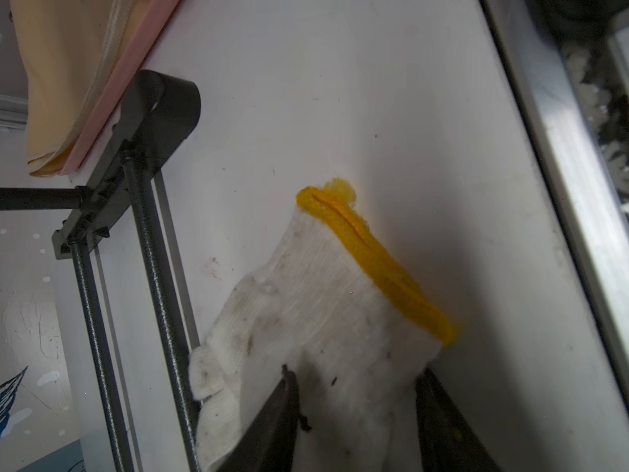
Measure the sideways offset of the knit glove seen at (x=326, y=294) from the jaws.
left by 1.1 cm
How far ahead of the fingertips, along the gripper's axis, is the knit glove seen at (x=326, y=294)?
2.0 cm
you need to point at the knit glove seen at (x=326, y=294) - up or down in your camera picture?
up
